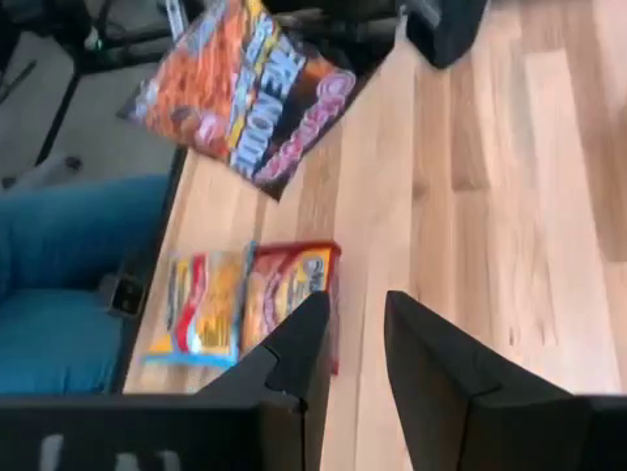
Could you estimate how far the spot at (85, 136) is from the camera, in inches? It's roughly 77.2 inches from the lens.
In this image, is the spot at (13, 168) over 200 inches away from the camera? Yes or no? No.
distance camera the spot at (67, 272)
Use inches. The spot at (67, 272) sits about 30.1 inches away.
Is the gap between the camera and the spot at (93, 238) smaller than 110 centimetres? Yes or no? Yes.
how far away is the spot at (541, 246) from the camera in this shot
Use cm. Maybe 40.6 centimetres.
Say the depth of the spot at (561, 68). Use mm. The depth is 476 millimetres.
